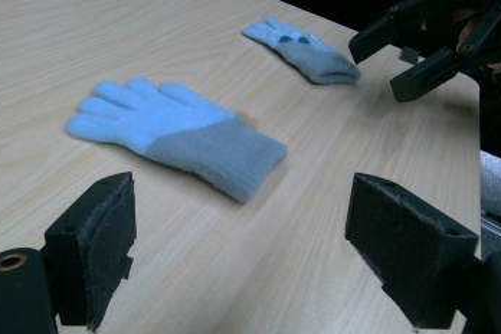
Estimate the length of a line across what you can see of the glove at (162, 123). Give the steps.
Actual size ~ 13.1 cm
Endpoints: (91, 96), (274, 167)
Size in pixels = sqrt((274 - 91)**2 + (167 - 96)**2) = 196 px
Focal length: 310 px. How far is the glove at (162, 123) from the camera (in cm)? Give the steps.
Distance = focal length * actual size / size in pixels = 310 * 13.1 / 196 = 20.7 cm
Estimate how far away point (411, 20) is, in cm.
25.8
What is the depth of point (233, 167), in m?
0.17
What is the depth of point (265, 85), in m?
0.28
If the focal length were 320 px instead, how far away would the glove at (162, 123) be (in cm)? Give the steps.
Distance = focal length * actual size / size in pixels = 320 * 13.1 / 196 = 21.4 cm
